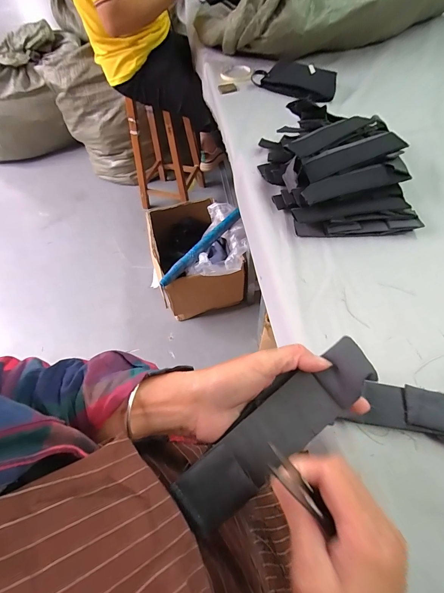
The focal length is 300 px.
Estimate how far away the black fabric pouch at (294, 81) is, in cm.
78.8
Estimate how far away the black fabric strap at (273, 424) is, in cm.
24.0
